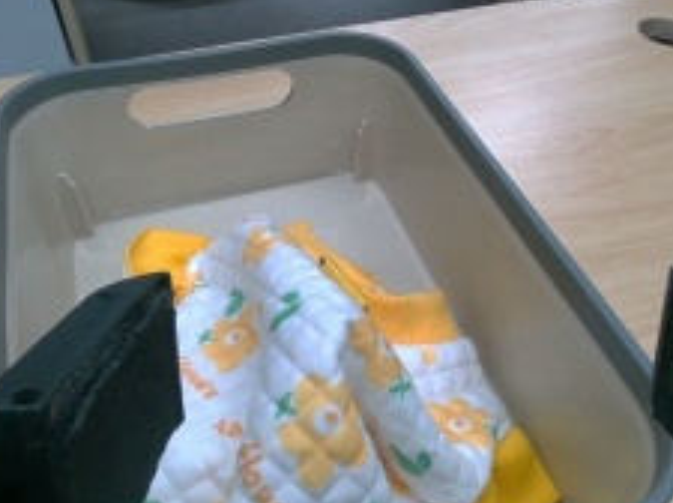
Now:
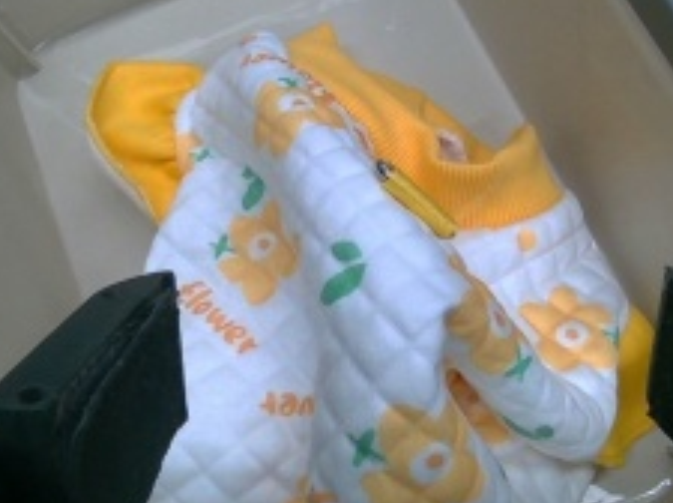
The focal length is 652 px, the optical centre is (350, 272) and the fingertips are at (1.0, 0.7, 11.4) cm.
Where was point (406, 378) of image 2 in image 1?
[318, 357]
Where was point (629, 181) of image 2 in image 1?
[515, 339]
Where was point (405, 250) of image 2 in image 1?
[328, 294]
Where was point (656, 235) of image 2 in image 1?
[534, 379]
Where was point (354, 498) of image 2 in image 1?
[271, 443]
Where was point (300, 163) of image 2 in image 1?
[271, 261]
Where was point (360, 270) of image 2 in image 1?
[297, 305]
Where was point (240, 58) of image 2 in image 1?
[241, 220]
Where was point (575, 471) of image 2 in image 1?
out of view
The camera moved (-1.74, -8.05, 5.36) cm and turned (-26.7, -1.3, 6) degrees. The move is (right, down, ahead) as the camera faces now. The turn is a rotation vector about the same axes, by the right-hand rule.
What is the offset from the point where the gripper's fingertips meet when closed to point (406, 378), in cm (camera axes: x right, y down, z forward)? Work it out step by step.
In image 1: (318, 357)
Lens distortion: small
With the camera's turn undone = (318, 357) rotated by (26.7, 1.3, -6) degrees = (325, 47)
Parallax in y = 47 - 378 = -331 px
Pixels from centre = 47 - 272 = -225 px
Depth = (focal length · move down - pixels from centre · move ahead) / parallax = (652 · (-8.05) - (-225) · 5.36) / (-331) = (-5248.6 - (-1206)) / (-331) = -4042.6 / (-331) = 12.2 cm
Right of the camera = (x - centre x) · depth / focal length = (406 - 350) · 12.2 / 652 = 1.0 cm
Down from the camera = (y - centre y) · depth / focal length = (378 - 272) · 12.2 / 652 = 2.0 cm
Offset = (right, down, depth) - fingertips = (1.0, 2.0, 12.2) - (1.0, 0.7, 11.4) = (0.0, 1.3, 0.8) cm
Between the fingers? maybe
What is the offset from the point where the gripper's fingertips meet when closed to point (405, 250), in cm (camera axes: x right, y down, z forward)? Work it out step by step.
In image 1: (328, 294)
Lens distortion: small
With the camera's turn undone = (328, 294) rotated by (26.7, 1.3, -6) degrees = (327, -26)
Parallax in y = -26 - 250 = -276 px
Pixels from centre = -26 - 272 = -298 px
Depth = (focal length · move down - pixels from centre · move ahead) / parallax = (652 · (-8.05) - (-298) · 5.36) / (-276) = (-5248.6 - (-1597.28)) / (-276) = -3651.32 / (-276) = 13.2 cm
Right of the camera = (x - centre x) · depth / focal length = (405 - 350) · 13.2 / 652 = 1.1 cm
Down from the camera = (y - centre y) · depth / focal length = (250 - 272) · 13.2 / 652 = -0.4 cm
Offset = (right, down, depth) - fingertips = (1.1, -0.4, 13.2) - (1.0, 0.7, 11.4) = (0.1, -1.1, 1.8) cm
Between the fingers? no
